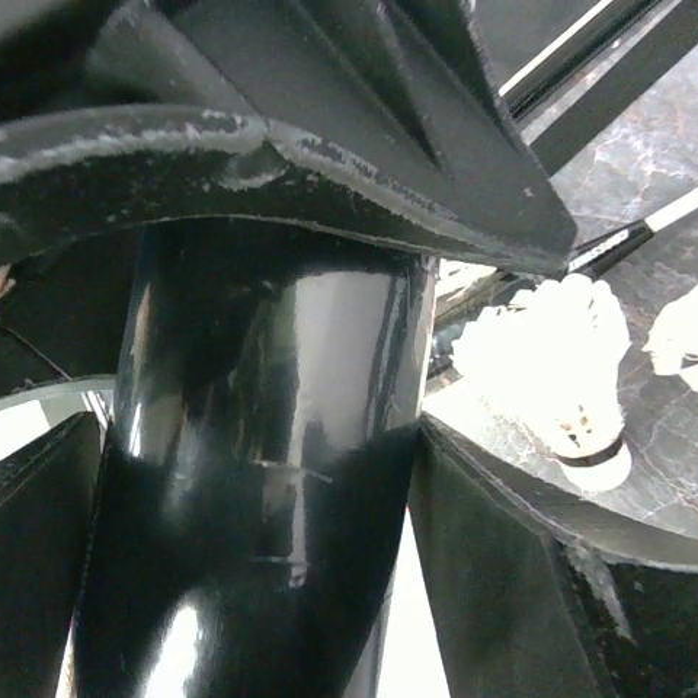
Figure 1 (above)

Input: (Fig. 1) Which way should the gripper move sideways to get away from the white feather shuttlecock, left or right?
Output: left
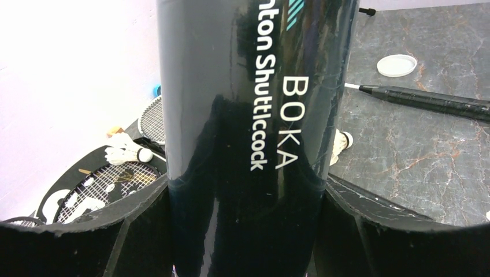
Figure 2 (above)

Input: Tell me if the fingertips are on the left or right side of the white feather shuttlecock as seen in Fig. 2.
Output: right
